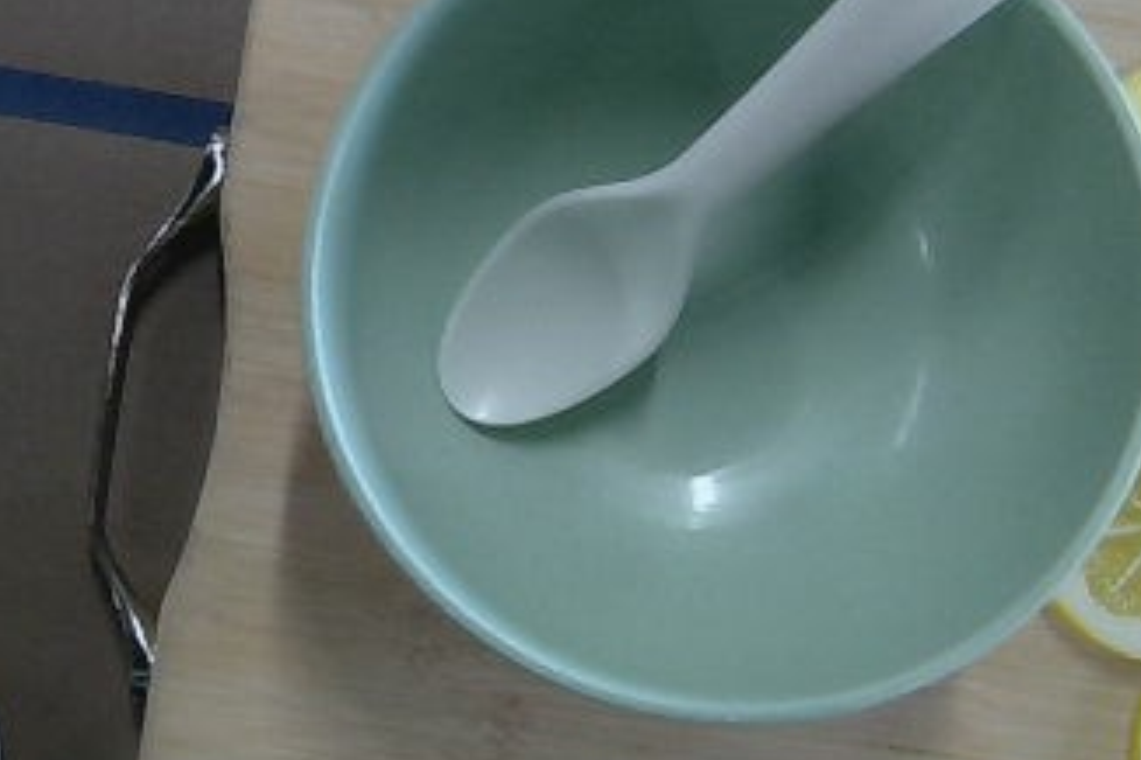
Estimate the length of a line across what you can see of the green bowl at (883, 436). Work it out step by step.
Real size: about 13.6 cm
Edge pixels: (378, 57), (1095, 535)
Size in the image = sqrt((1095 - 378)^2 + (535 - 57)^2) = 862 px
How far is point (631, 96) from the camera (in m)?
0.298
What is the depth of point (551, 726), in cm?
32.6
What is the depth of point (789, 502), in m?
0.300
